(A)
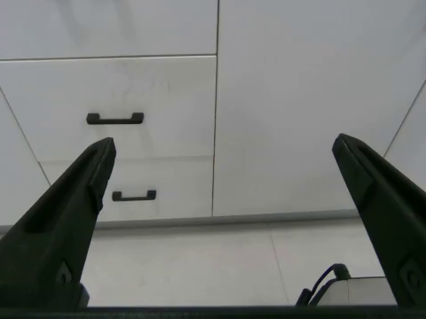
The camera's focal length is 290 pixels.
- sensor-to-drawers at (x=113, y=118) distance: 54.1cm.
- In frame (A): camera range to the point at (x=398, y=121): 60.6cm.
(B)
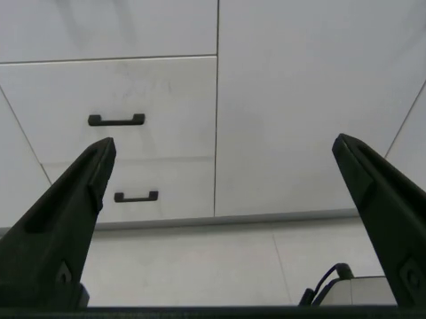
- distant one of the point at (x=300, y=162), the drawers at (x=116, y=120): The point at (x=300, y=162).
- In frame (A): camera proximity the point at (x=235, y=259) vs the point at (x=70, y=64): The point at (x=70, y=64).
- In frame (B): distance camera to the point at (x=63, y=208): 8.8cm.
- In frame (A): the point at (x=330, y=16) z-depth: 45.7cm.
